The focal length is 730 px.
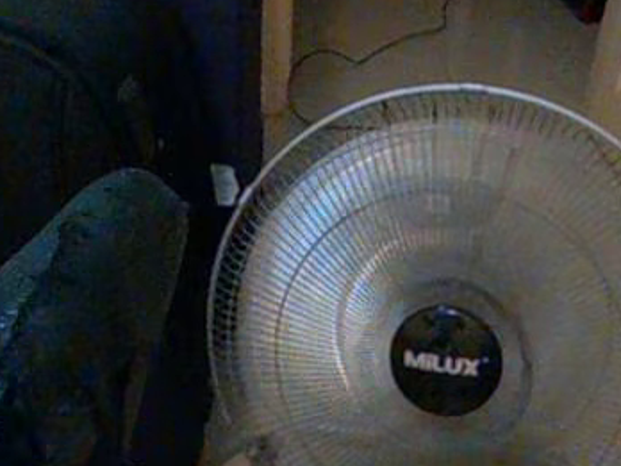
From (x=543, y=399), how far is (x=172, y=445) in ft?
1.238

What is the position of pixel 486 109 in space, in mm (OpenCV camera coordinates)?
(144, -101, 571)

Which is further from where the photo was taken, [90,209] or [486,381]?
[486,381]

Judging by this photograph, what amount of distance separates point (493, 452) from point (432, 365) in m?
0.106

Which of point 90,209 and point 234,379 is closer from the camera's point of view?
point 90,209

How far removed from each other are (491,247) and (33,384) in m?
0.550

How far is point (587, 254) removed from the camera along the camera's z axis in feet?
1.899

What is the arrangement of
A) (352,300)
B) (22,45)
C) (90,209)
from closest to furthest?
(90,209) → (22,45) → (352,300)

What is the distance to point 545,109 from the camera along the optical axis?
0.559 metres

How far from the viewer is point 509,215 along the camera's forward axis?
1.916 ft

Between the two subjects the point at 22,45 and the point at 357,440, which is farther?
the point at 357,440

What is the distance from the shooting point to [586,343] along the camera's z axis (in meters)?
0.591

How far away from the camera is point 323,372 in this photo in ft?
2.083

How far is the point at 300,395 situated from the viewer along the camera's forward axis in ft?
2.117

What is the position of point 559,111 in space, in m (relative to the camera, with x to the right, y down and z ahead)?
(0.199, -0.096, 0.552)

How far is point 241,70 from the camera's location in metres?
0.736

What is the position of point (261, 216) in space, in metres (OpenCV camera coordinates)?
(-0.043, -0.015, 0.641)

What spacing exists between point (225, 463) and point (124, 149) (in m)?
0.509

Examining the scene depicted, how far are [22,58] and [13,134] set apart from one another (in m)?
0.058

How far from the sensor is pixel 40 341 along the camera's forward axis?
2.74 inches

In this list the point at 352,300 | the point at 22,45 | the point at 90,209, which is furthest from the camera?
the point at 352,300

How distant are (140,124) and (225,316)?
0.636ft

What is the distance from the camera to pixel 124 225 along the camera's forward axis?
87mm
